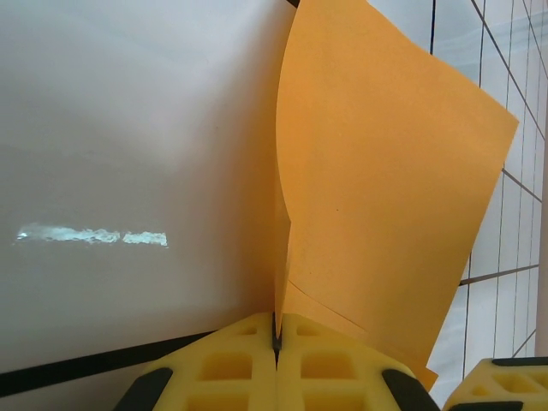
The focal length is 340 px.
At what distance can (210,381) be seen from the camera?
0.198 ft

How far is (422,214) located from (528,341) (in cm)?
47.6

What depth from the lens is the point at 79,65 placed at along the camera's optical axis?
6.3cm

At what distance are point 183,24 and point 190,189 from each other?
3.8 centimetres

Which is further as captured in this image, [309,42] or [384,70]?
[384,70]

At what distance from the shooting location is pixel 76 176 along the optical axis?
0.06 m

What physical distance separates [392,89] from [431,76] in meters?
0.03

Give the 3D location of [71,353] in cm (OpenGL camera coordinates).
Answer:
(-3.8, -2.7, -6.3)

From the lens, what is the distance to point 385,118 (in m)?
0.13

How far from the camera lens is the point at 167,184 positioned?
7.6 cm

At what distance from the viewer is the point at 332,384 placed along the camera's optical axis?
2.34 inches

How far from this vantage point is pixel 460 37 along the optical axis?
0.727 ft

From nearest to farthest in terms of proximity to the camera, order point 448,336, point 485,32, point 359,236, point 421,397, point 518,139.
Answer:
point 421,397
point 359,236
point 448,336
point 485,32
point 518,139

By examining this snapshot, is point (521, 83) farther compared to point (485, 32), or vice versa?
point (521, 83)

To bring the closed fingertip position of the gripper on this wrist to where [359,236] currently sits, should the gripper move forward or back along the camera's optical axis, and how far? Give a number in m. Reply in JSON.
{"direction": "forward", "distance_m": 0.035}

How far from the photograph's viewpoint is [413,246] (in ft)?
0.50

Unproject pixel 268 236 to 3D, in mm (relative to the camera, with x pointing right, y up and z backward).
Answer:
(-1, -9, -99)

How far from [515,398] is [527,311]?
1.519 feet

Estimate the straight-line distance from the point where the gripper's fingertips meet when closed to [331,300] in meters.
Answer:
0.03

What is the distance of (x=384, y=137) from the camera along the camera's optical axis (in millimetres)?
134

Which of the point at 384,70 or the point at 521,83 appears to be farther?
the point at 521,83

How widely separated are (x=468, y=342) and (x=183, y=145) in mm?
273

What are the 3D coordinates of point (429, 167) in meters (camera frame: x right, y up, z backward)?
(0.071, 0.018, -0.154)

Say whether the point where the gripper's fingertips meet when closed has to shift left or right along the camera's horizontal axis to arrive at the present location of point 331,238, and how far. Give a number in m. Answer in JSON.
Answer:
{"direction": "right", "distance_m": 0.019}

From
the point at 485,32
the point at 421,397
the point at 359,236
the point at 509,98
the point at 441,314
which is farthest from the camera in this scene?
the point at 509,98

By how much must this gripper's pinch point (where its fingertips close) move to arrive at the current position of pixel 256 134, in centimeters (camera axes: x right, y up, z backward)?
(-0.6, 5.4, -0.1)

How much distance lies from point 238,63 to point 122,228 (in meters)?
0.05
